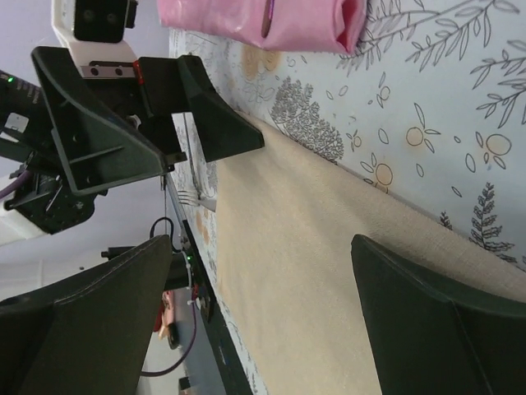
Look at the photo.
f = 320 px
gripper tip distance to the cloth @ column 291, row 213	0.09 meters.
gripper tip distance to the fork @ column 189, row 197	0.42 meters.
